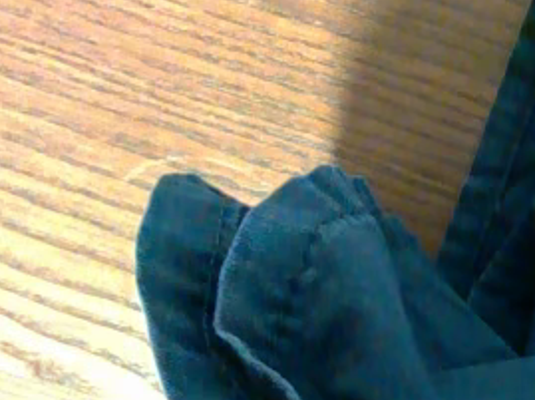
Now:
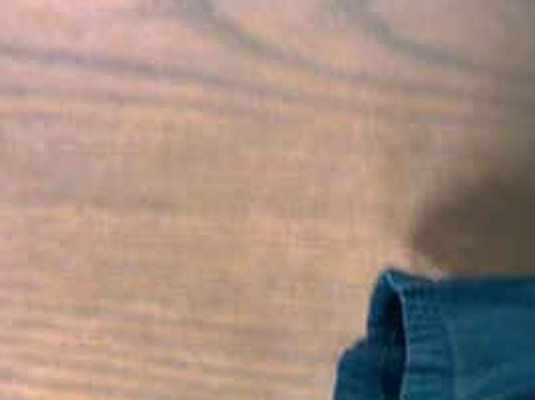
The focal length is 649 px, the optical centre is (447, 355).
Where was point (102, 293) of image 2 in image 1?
[158, 123]
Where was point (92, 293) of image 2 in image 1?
[142, 119]
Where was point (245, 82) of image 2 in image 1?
out of view
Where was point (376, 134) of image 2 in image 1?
out of view
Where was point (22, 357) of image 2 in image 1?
[16, 193]
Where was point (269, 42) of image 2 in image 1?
out of view
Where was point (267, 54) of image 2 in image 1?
out of view
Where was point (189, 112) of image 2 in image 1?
out of view
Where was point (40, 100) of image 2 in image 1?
out of view
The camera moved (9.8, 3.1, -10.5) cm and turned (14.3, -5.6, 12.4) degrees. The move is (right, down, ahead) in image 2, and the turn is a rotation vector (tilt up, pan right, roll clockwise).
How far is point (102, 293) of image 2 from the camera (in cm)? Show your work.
In image 1: (158, 123)
Lens distortion: small
With the camera's turn undone = (158, 123) rotated by (-14.3, 5.6, -12.4) degrees = (219, 353)
Parallax in x = 219 − 102 = 117 px
Pixels from centre = 219 − 447 = -228 px
Depth = (focal length × move right − pixels from centre × move ahead) / parallax = (649 × 9.8 − (-228) × (-10.5)) / 117 = (6360.2 − 2394) / 117 = 3966.2 / 117 = 33.9 cm
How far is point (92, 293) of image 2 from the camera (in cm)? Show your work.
In image 1: (142, 119)
Lens distortion: small
With the camera's turn undone = (142, 119) rotated by (-14.3, 5.6, -12.4) degrees = (205, 352)
Parallax in x = 205 − 92 = 113 px
Pixels from centre = 205 − 447 = -242 px
Depth = (focal length × move right − pixels from centre × move ahead) / parallax = (649 × 9.8 − (-242) × (-10.5)) / 113 = (6360.2 − 2541) / 113 = 3819.2 / 113 = 33.8 cm
